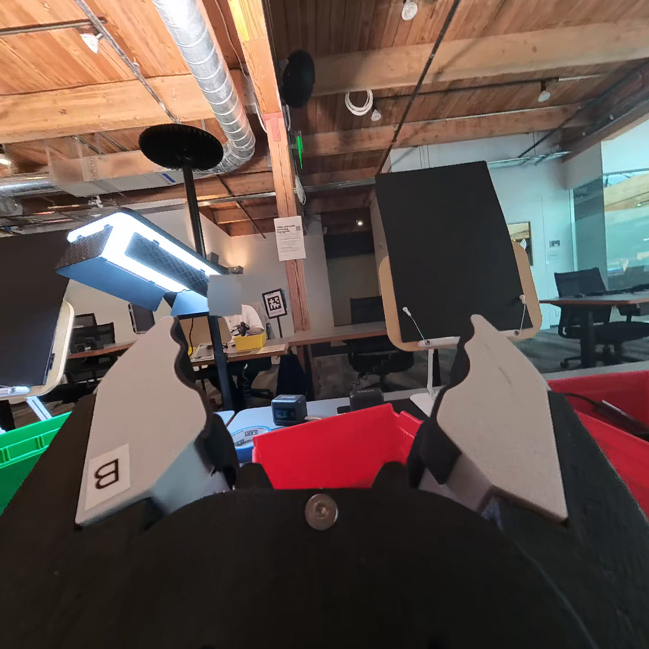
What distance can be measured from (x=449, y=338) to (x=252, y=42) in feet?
8.395

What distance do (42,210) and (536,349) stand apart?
7.187 m

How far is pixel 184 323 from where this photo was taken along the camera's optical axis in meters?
1.841

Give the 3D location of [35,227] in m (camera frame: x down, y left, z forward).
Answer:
(-1.589, 4.724, 4.453)

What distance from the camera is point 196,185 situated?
4.516 m

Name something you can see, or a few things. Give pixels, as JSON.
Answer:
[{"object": "green bin", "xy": [24, 453]}]

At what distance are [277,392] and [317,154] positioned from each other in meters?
3.554

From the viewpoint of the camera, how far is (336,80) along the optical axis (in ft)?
9.100

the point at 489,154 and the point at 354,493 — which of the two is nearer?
the point at 354,493

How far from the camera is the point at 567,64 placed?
281.1cm

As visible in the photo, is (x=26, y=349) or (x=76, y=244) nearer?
(x=76, y=244)

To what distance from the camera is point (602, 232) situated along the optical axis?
437.3 cm

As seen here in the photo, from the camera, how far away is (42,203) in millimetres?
3833

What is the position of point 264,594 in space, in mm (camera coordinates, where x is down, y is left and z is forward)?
(40, 9, 40)

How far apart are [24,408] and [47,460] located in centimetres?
511.7

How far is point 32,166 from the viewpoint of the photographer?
3.757m

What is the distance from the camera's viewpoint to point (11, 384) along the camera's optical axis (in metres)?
0.618

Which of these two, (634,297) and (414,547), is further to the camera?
(634,297)
